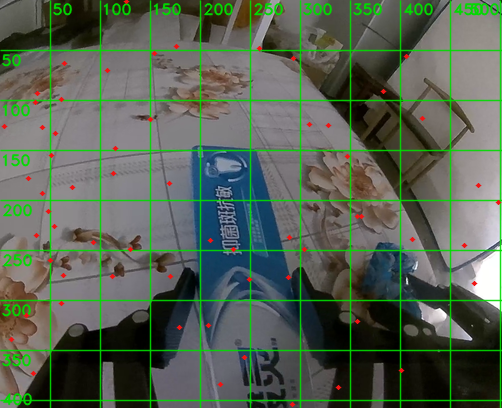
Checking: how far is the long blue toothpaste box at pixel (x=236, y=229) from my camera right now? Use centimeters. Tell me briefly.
Approximately 11.2 cm.
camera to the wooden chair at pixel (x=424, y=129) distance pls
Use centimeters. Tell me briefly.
Looks like 96.3 cm.
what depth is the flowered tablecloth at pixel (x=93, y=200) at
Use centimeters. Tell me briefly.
It's about 12.6 cm away.
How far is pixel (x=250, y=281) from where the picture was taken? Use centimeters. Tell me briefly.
It's 9.9 cm away.
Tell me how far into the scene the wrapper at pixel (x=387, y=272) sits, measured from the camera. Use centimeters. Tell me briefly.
13.7 cm, roughly.
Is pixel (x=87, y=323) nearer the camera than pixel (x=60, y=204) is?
yep
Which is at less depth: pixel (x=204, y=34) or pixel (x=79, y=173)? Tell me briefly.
That would be pixel (x=79, y=173).
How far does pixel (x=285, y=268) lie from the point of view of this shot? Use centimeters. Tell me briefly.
Roughly 10.7 cm from the viewpoint.
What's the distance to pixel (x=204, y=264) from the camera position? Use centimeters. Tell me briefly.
Depth: 9.9 cm.
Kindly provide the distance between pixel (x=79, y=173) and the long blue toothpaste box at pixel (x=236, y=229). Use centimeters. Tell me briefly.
Roughly 12.6 cm in a straight line.
